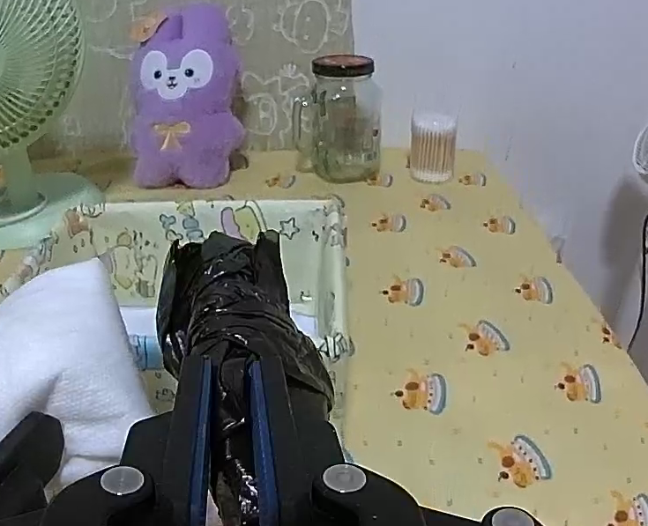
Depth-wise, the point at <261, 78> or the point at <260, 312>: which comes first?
the point at <260, 312>
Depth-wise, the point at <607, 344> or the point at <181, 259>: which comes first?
the point at <181, 259>
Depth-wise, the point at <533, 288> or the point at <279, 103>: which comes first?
the point at <533, 288>
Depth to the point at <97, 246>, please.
0.381 m
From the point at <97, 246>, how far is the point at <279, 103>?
0.395 m
